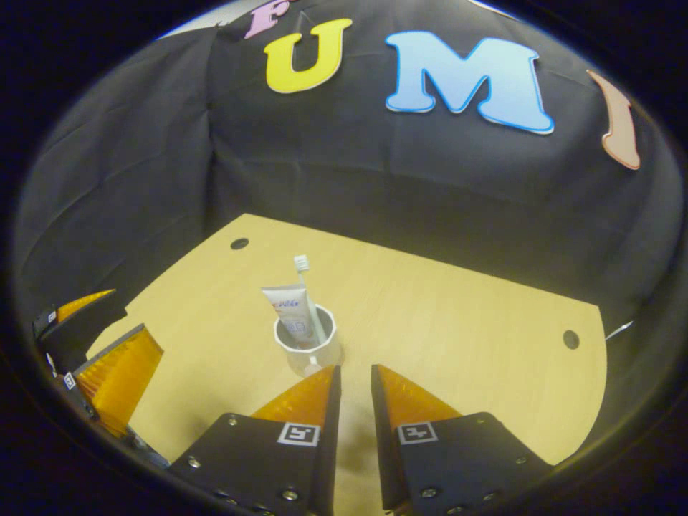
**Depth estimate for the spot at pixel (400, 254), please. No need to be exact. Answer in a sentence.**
The depth is 52 cm.

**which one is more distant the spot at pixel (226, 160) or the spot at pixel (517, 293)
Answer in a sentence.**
The spot at pixel (226, 160) is deeper.

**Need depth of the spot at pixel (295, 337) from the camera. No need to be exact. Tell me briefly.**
27 cm or so.

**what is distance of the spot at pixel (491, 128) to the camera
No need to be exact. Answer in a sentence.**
It's 30 cm away.

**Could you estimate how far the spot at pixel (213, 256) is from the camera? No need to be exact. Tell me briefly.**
Around 54 cm.

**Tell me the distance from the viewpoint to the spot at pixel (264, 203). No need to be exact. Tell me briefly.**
Looks like 74 cm.

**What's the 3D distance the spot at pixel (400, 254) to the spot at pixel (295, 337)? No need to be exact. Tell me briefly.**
Close to 34 cm.

